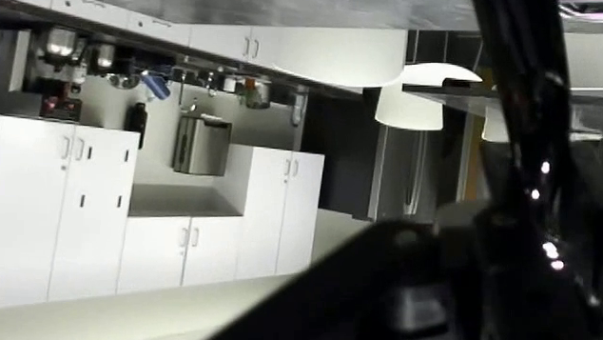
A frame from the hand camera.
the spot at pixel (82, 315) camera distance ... 4.05 m
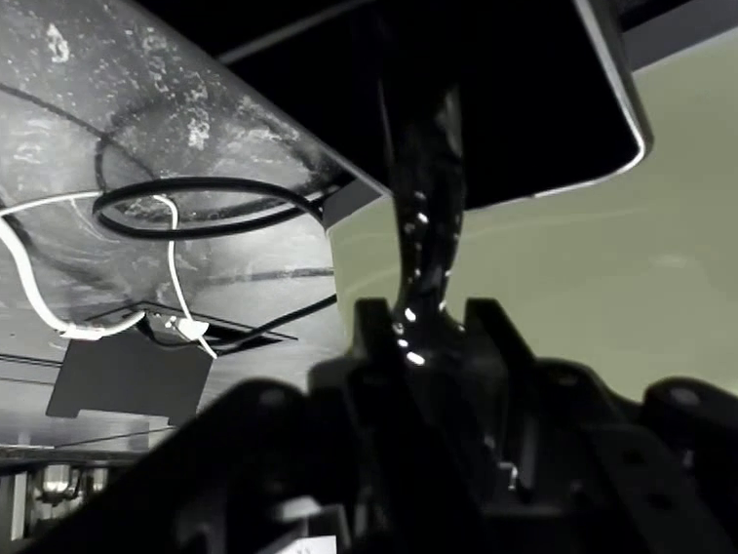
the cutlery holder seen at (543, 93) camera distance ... 0.16 m
